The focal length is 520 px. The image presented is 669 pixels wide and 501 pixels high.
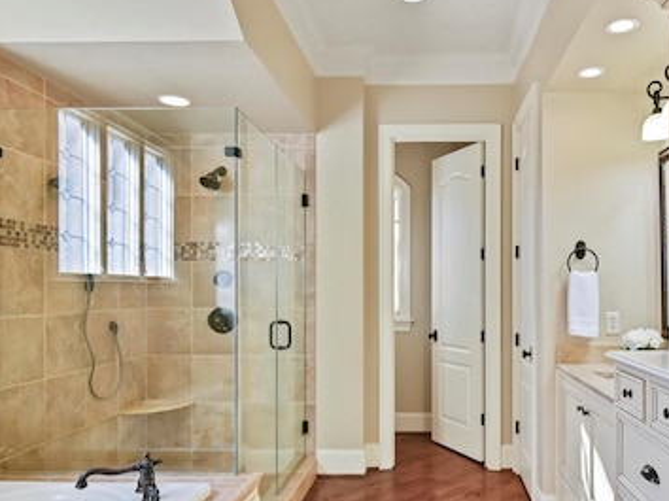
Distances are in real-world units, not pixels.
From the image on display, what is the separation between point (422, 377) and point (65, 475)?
287 centimetres

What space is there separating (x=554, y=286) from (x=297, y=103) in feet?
5.80

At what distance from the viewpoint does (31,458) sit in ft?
7.99

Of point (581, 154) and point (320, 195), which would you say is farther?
point (320, 195)

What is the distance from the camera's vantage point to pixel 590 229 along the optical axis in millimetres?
2529

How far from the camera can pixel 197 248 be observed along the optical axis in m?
2.98

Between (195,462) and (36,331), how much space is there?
100 cm

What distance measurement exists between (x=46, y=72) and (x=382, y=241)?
193 centimetres

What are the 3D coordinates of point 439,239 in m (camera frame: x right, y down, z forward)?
(0.84, -0.08, 4.02)

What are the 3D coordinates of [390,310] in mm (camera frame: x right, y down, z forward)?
(393, 413, 3451)

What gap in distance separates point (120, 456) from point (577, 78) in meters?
3.07

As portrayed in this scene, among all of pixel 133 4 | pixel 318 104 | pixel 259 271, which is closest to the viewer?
pixel 133 4

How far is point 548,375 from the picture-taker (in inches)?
99.0

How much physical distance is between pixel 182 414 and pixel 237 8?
209cm

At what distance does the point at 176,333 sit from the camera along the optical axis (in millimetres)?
3099

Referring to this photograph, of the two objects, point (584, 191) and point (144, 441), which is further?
point (144, 441)

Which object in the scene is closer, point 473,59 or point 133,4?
point 133,4

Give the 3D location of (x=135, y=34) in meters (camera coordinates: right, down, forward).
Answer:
(-0.74, -0.82, 2.29)

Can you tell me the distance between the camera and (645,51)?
2.16 metres

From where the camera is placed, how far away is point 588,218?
254 cm

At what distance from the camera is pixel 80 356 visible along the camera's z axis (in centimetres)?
281

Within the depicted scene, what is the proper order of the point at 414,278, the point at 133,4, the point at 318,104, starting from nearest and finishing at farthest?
1. the point at 133,4
2. the point at 318,104
3. the point at 414,278

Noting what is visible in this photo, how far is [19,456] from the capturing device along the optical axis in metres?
2.38
